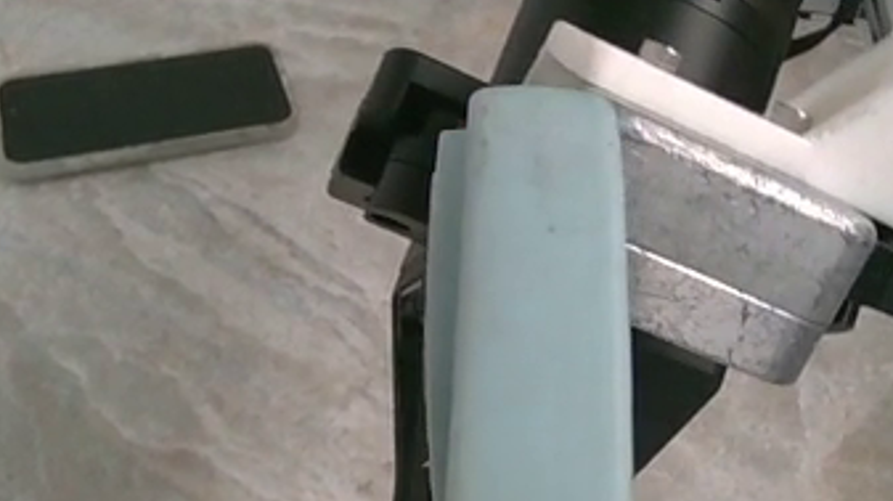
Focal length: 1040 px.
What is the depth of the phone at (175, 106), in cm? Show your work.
Real span ≈ 14.4 cm
Edges: (1, 132), (284, 91)
Span in pixels = √((284 − 1)² + (132 − 91)²) = 286 px
Distance from the camera = focal length × real span ÷ span in pixels = 1040 × 14.4 ÷ 286 = 52.4 cm
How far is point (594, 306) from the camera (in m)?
0.065
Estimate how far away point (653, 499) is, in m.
0.432
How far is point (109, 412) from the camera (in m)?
0.437
